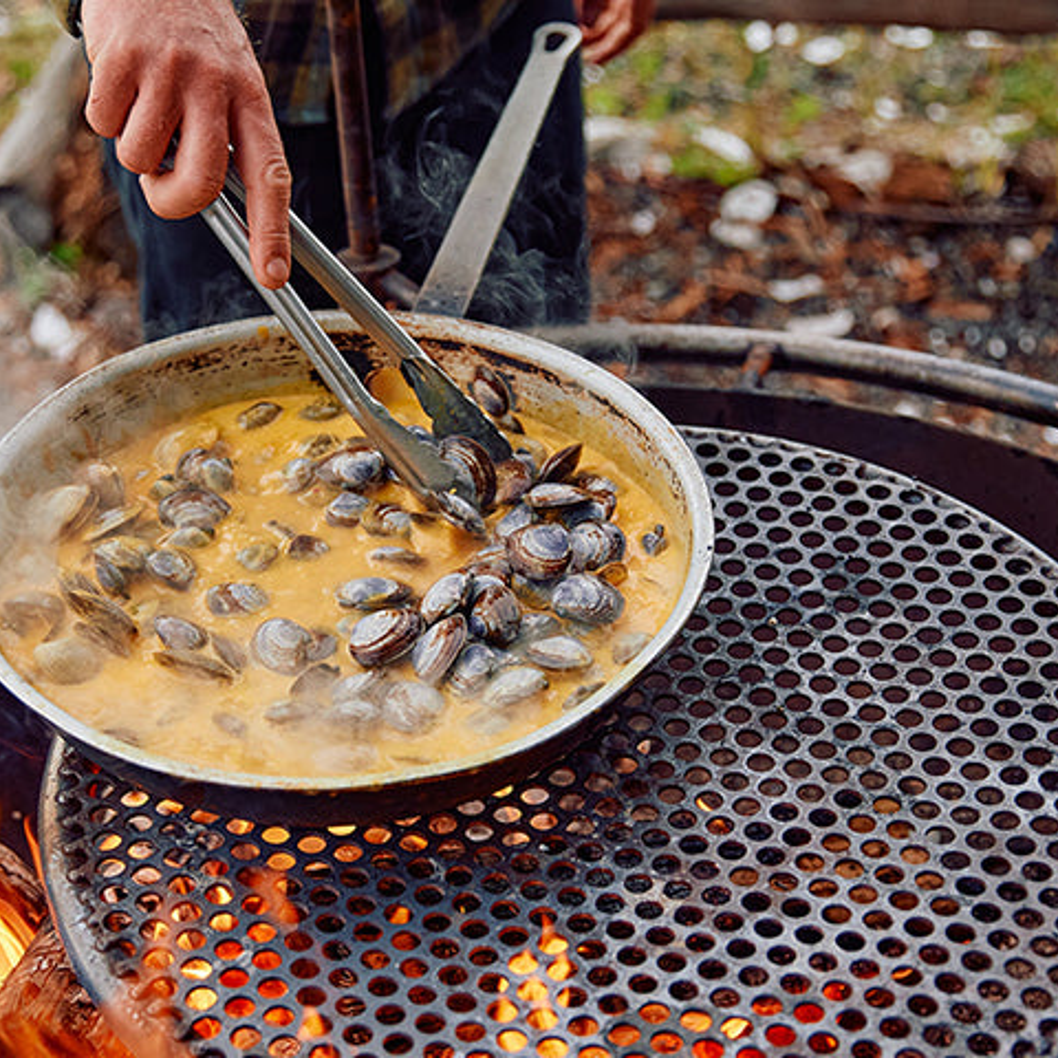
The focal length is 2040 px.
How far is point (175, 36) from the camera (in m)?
0.871
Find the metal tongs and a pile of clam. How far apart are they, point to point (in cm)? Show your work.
Metal tongs: at (344, 378), depth ≈ 95.5 cm
Pile of clam: at (382, 624), depth ≈ 91.2 cm
Offset across the image ≈ 11.5 cm
Depth offset = 95.5 − 91.2 = 4.3 cm
Straight-line distance = √(offset across the image² + depth offset²) = √(11.5² + 4.3²) = 12.3 cm
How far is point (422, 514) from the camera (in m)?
0.994
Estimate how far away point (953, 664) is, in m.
0.960
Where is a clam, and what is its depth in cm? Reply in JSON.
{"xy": [195, 664], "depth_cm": 91.1}
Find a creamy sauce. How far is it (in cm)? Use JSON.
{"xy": [311, 602], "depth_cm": 95.9}
